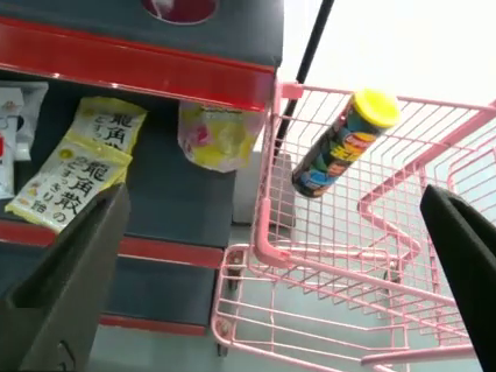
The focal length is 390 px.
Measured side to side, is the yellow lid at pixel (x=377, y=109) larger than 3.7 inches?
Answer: no
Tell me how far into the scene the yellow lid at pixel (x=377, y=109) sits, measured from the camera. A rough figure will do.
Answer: 19 inches
